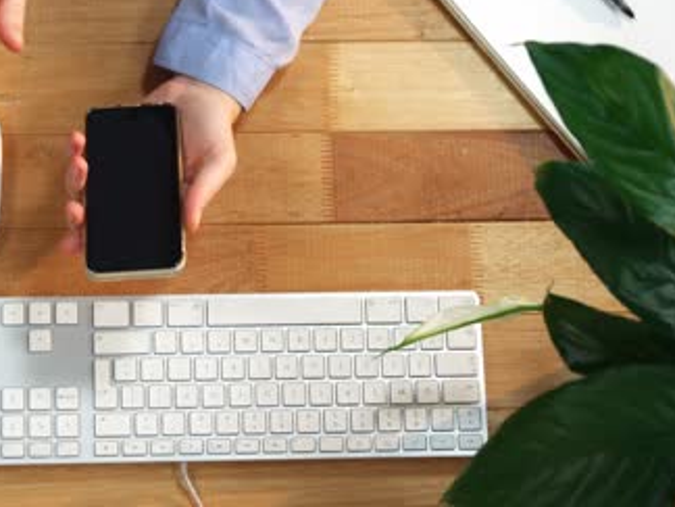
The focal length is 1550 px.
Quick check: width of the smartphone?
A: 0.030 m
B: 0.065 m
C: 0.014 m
B
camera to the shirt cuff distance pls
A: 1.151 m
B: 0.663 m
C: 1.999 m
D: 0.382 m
A
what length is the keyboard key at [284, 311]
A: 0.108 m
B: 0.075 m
A
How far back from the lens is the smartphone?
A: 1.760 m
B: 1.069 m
B
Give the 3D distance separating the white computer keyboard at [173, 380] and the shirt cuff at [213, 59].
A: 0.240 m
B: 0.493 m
A
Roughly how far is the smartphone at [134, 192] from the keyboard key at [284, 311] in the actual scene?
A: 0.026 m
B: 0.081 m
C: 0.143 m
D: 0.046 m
C
